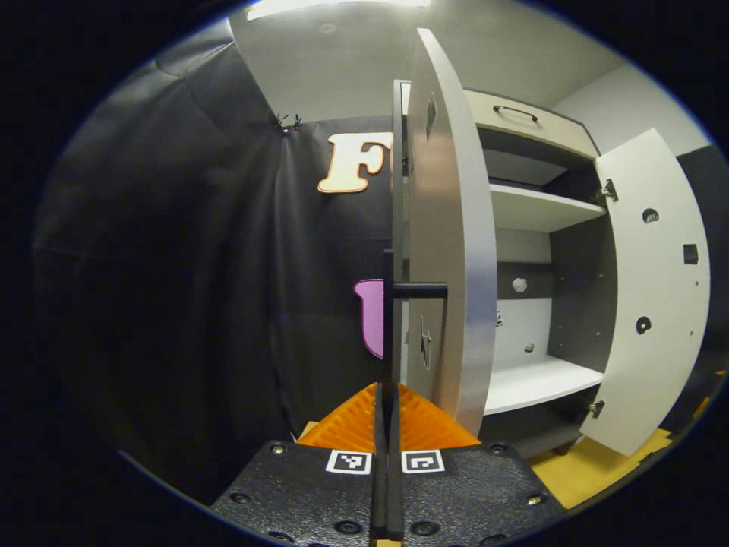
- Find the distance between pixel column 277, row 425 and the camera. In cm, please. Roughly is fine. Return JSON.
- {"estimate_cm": 66}
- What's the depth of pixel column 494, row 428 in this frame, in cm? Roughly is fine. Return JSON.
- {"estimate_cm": 49}
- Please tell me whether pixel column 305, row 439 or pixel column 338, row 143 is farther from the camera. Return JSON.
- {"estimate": "pixel column 338, row 143"}
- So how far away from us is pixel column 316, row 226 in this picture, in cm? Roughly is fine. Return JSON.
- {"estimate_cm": 78}
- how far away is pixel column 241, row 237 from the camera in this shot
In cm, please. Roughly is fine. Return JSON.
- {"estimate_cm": 61}
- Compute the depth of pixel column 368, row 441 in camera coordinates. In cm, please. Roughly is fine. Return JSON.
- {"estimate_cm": 7}
